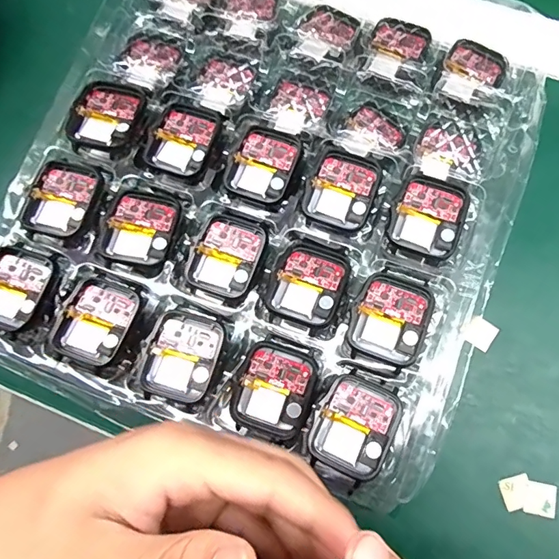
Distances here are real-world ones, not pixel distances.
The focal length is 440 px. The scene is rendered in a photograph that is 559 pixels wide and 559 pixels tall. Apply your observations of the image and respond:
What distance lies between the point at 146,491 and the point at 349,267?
137mm

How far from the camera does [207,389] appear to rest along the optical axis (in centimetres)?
22.9

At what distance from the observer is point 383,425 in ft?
0.687

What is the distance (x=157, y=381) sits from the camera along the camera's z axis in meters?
0.236

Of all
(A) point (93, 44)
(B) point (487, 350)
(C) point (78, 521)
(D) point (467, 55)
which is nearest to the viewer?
(C) point (78, 521)

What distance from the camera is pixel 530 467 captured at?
217 millimetres

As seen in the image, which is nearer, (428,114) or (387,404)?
(387,404)

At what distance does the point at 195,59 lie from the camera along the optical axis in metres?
0.289

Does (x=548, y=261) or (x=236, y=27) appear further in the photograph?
(x=236, y=27)

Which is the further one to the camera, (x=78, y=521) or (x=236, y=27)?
(x=236, y=27)

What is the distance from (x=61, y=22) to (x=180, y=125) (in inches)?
5.74

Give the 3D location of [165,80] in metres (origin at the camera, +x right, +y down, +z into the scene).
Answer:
(-0.069, -0.124, 0.289)

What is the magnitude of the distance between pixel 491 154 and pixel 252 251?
0.143m

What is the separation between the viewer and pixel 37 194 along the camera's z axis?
0.885ft

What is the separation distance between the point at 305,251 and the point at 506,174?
115mm

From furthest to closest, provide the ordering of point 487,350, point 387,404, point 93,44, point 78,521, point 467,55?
1. point 93,44
2. point 467,55
3. point 487,350
4. point 387,404
5. point 78,521

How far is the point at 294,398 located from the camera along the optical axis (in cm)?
22.2

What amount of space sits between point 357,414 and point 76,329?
152 millimetres

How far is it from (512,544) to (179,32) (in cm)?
35.2

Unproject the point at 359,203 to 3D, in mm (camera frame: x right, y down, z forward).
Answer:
(45, -42, 241)

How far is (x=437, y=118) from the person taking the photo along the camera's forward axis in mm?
248

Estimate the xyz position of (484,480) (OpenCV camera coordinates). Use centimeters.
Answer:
(10.8, 10.6, 22.0)

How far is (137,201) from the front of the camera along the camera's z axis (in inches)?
10.33
